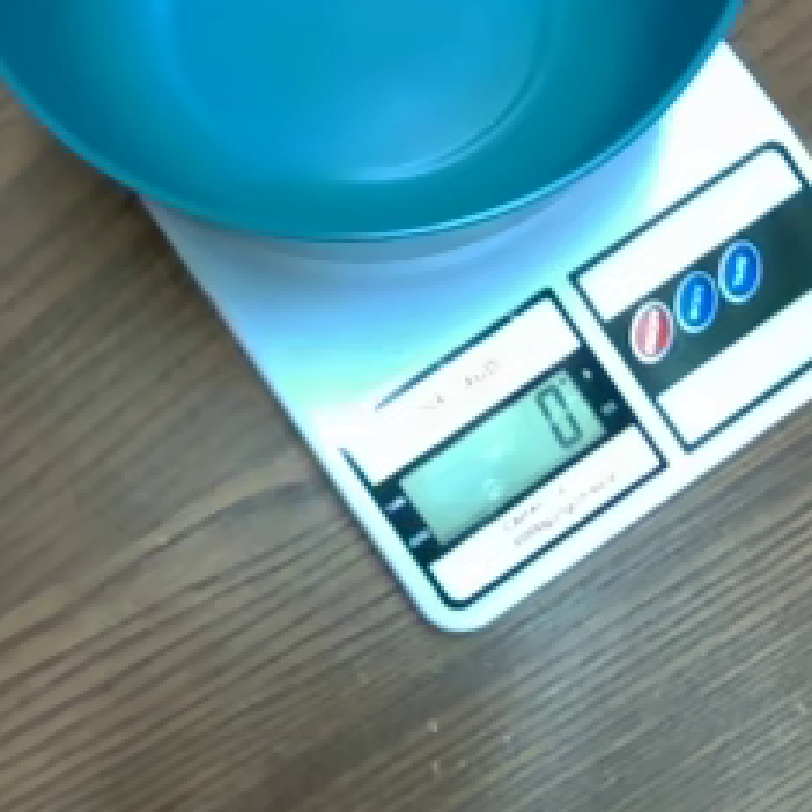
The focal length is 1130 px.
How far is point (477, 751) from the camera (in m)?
0.30
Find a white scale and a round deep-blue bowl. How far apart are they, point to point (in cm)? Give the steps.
White scale: pixel (525, 366), depth ~ 28.9 cm
Round deep-blue bowl: pixel (341, 39), depth ~ 28.1 cm
Offset across the image ~ 9.3 cm
Depth offset = 28.9 - 28.1 = 0.8 cm
Straight-line distance = sqrt(offset across the image**2 + depth offset**2) = sqrt(9.3**2 + 0.8**2) = 9.3 cm
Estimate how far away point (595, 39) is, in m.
0.27
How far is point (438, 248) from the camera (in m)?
0.27
